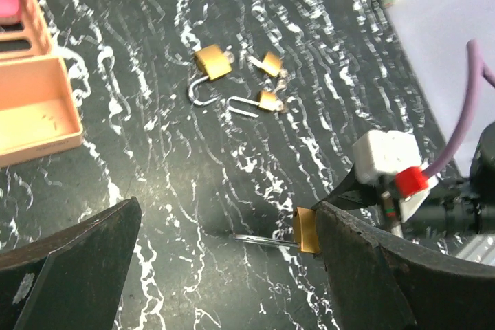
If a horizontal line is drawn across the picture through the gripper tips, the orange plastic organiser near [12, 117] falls above it.
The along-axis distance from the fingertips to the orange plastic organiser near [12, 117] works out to 164mm.
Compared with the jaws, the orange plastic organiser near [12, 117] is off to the left.
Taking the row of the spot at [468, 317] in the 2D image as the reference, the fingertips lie above it.
